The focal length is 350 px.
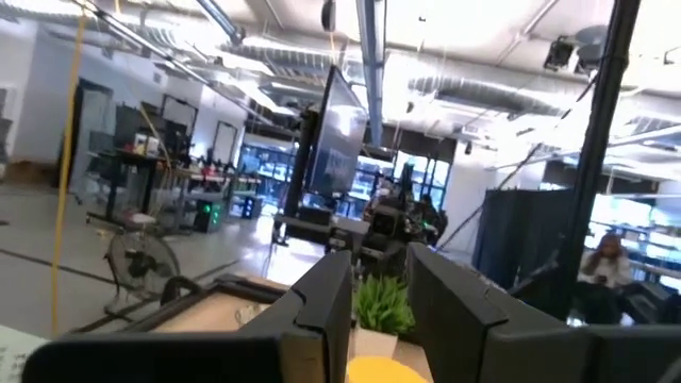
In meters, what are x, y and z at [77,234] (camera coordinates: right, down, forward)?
(-2.661, 0.399, 3.406)

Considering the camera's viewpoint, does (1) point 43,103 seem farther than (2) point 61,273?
Yes

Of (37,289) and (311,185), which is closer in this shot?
(311,185)

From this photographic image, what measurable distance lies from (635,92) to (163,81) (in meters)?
5.557

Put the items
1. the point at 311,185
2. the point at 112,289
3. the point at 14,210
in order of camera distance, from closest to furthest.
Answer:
the point at 311,185, the point at 112,289, the point at 14,210

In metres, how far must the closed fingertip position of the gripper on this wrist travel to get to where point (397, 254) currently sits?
0.496

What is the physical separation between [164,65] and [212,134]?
45.50 inches

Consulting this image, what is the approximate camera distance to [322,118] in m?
1.161

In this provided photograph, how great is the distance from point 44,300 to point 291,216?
1.989m

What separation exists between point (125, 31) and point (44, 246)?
259.7 centimetres

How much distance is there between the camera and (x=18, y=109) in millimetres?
4255

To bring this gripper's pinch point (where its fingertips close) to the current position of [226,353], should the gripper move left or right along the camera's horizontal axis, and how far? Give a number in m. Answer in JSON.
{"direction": "left", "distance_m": 0.022}

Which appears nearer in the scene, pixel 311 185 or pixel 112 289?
pixel 311 185

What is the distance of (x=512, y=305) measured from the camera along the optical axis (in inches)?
2.56

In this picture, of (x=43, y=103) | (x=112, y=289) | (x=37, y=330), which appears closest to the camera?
(x=37, y=330)

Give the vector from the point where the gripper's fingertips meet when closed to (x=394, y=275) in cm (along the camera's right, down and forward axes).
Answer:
(7.6, 11.7, 47.4)

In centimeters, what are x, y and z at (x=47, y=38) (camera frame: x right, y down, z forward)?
(-385.3, -202.8, 444.1)

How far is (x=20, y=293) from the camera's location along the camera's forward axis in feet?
7.014

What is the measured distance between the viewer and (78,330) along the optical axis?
6.272 feet

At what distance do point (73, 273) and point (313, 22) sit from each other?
3094mm

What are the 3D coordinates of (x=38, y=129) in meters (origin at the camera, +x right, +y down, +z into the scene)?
(-3.978, -0.854, 4.451)

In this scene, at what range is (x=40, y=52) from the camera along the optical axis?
14.402 ft

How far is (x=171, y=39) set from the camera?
3934 millimetres

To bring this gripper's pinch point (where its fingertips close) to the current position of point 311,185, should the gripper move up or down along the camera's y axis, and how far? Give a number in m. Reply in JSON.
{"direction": "up", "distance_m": 0.049}

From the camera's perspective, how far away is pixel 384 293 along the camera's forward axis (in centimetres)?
58.0

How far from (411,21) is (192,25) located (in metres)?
2.440

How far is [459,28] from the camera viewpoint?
3064 mm
